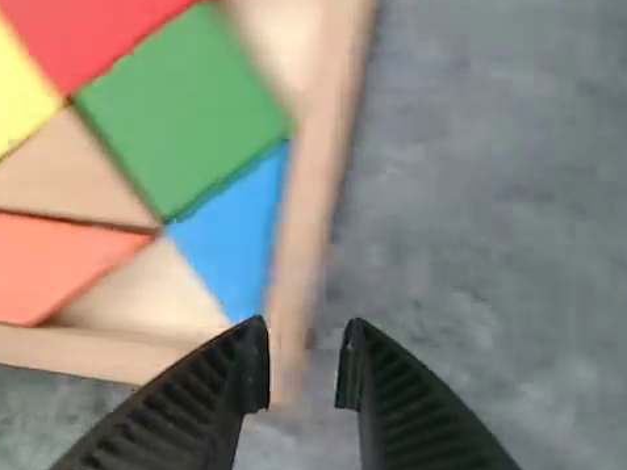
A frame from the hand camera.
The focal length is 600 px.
point (330, 45) distance to camera: 5.7 inches.
distance from camera to point (343, 447): 6.1 inches.
direct distance point (51, 439)–the blue triangle at (237, 238): 3.0 inches.
Euclidean distance point (577, 243) to point (356, 7): 3.1 inches.
Euclidean point (107, 405)–point (314, 303): 2.4 inches.
